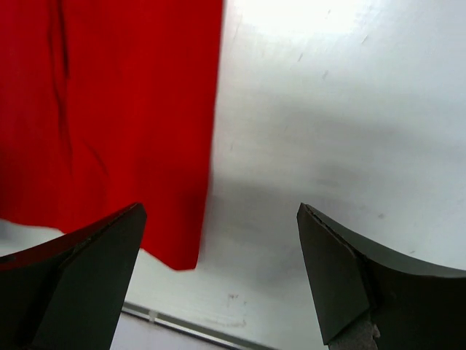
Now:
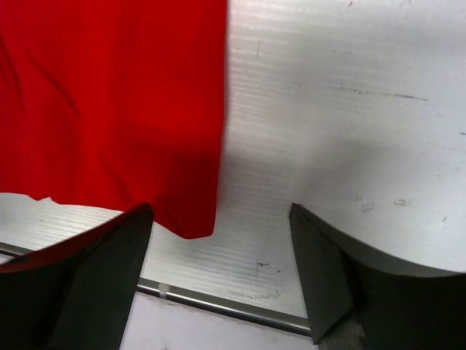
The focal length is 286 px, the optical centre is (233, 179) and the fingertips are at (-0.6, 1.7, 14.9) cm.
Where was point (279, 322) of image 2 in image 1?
[245, 348]
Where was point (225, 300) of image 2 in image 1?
[202, 326]
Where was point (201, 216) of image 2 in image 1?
[187, 246]
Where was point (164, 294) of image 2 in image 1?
[152, 321]
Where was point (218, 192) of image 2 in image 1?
[203, 228]
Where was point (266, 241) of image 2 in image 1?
[236, 277]
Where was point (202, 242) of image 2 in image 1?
[187, 276]
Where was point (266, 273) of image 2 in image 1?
[236, 305]
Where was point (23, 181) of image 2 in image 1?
[56, 219]
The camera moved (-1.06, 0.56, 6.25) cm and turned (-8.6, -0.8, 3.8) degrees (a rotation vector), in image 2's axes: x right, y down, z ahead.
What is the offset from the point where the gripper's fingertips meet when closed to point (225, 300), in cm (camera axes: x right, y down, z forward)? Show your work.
In image 1: (202, 326)
Lens distortion: small
Corrected for the turn = (202, 326) rotated by (8.6, 0.8, -3.8) degrees = (216, 277)
Shift in y = 277 - 300 = -23 px
Pixels from centre = 277 - 179 = 98 px
Depth = (focal length * move down - pixels from centre * move ahead) / shift = (286 * 0.56 - 98 * 6.25) / (-23) = (160.16 - 612.5) / (-23) = -452.34 / (-23) = 19.7 cm
Right of the camera = (x - centre x) * depth / focal length = (225 - 233) * 19.7 / 286 = -0.6 cm
Down from the camera = (y - centre y) * depth / focal length = (300 - 179) * 19.7 / 286 = 8.3 cm
From the fingertips = (right, down, depth) - fingertips = (-0.6, 8.3, 19.7) - (-0.6, 1.7, 14.9) = (0.0, 6.6, 4.8) cm
If I closed now, would that point be between the fingertips? no
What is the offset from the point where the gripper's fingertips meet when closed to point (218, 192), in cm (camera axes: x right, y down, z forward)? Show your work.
In image 1: (203, 228)
Lens distortion: small
Corrected for the turn = (203, 228) rotated by (8.6, 0.8, -3.8) degrees = (209, 186)
Shift in x = 209 - 218 = -9 px, too small to triangulate
Estimated depth ~ 15.6 cm
Right of the camera = (x - centre x) * depth / focal length = (218 - 233) * 15.6 / 286 = -0.8 cm
Down from the camera = (y - centre y) * depth / focal length = (192 - 179) * 15.6 / 286 = 0.7 cm
From the fingertips = (right, down, depth) - fingertips = (-0.8, 0.7, 15.6) - (-0.6, 1.7, 14.9) = (-0.2, -1.0, 0.7) cm
If I closed now, would that point be between the fingertips? maybe
